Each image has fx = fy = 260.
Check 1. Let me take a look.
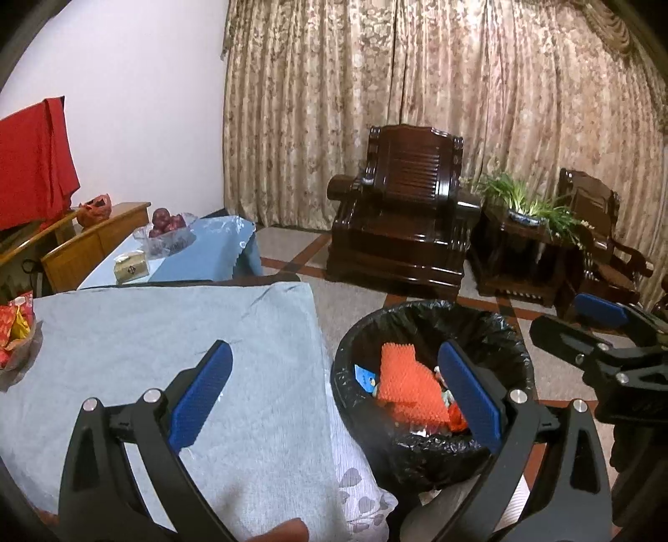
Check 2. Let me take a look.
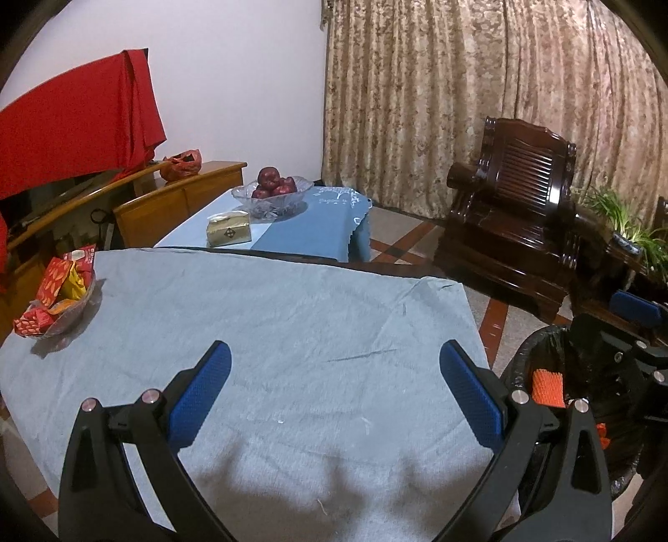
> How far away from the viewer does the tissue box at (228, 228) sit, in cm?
60.2
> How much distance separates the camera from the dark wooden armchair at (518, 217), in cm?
134.7
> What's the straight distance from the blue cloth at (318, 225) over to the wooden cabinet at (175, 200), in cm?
88.9
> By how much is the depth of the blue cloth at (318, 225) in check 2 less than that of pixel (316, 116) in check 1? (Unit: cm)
120.8
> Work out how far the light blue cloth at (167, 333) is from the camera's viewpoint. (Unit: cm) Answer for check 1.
43.5
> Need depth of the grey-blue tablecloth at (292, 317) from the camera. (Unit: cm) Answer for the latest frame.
41.1
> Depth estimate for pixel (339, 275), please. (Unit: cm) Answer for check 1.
156.3
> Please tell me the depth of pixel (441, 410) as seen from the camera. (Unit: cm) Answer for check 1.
37.1
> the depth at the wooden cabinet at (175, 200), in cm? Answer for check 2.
109.7
